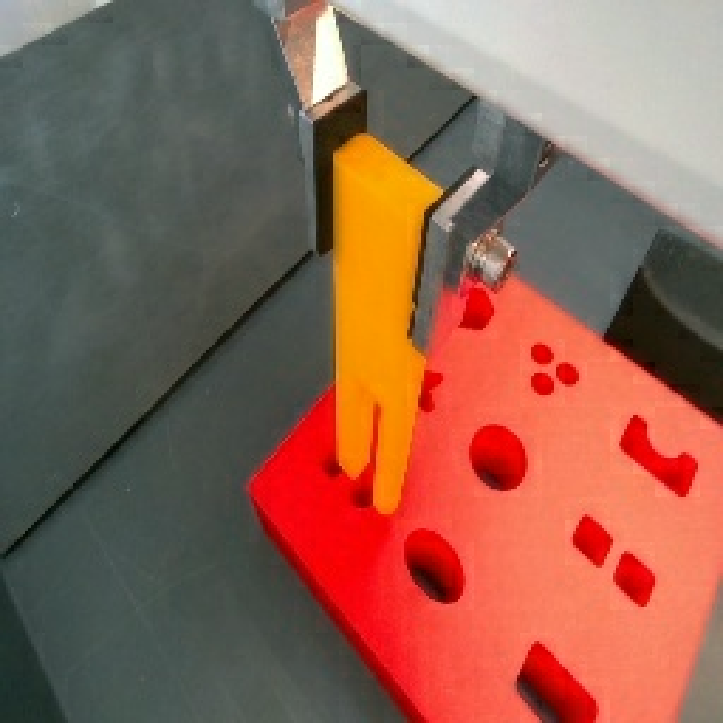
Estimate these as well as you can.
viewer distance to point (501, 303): 340 millimeters.
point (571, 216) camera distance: 455 millimeters.
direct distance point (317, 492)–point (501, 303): 178 millimeters.
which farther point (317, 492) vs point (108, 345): Point (108, 345).
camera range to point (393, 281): 141 millimeters.
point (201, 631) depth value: 284 millimeters.
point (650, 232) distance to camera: 441 millimeters.
